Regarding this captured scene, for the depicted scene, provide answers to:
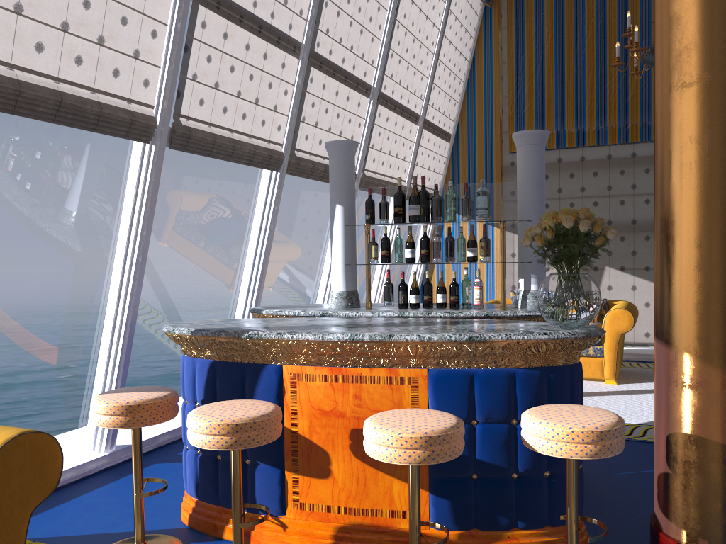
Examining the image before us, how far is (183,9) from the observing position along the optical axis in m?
3.95

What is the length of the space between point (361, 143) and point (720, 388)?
15.9 feet

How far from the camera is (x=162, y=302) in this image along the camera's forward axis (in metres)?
25.0

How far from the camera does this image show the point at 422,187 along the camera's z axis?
13.3ft

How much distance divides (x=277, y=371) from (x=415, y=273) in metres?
1.38

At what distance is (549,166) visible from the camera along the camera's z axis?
29.3 feet

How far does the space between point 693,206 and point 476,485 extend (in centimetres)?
153

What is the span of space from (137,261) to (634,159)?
6844mm

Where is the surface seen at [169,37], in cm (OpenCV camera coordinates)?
(-130, -151, 395)

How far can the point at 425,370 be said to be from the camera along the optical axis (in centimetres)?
286

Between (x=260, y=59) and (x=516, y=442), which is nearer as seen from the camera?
(x=516, y=442)

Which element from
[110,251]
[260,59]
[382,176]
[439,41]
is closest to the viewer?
[260,59]

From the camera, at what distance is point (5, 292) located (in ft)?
69.8

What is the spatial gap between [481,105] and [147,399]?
757 centimetres

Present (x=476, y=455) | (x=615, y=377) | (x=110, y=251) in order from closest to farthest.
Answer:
(x=476, y=455), (x=615, y=377), (x=110, y=251)

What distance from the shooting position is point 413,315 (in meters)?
3.88

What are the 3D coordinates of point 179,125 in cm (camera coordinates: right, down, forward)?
(-131, -102, 417)

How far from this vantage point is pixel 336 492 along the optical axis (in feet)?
9.73

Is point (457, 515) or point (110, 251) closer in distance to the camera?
point (457, 515)

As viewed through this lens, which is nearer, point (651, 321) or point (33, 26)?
point (33, 26)

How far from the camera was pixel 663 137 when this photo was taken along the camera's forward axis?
273 cm

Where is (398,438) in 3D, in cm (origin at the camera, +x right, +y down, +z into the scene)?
(8, 58, 226)

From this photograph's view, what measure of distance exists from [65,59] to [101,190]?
21993 millimetres
